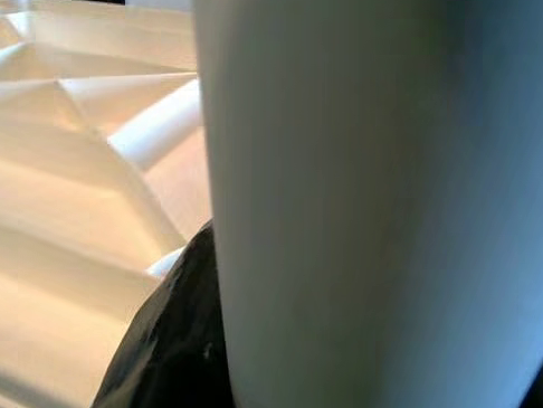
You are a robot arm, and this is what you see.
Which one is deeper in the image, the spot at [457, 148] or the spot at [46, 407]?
The spot at [46, 407]
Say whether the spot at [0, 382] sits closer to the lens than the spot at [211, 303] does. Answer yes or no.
No
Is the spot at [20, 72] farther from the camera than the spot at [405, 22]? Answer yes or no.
Yes
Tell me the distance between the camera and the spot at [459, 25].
Approx. 3.9 centimeters
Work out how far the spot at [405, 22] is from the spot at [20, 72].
Approx. 32.6 centimeters
